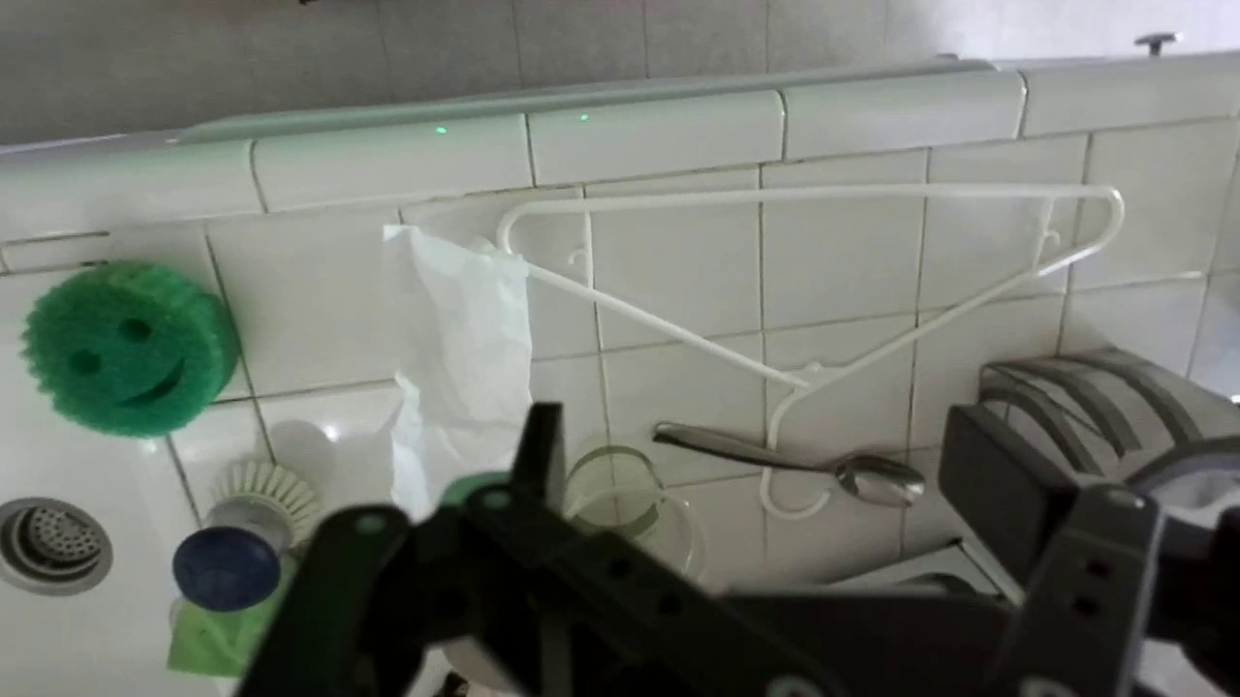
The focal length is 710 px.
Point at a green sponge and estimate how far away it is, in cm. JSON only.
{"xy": [131, 337], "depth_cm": 39.3}
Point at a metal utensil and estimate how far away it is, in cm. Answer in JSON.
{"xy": [884, 482], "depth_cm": 51.2}
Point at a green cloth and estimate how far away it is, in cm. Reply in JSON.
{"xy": [217, 637], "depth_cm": 49.3}
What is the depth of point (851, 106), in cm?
43.3
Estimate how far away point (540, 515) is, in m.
0.111
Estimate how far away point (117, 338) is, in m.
0.389
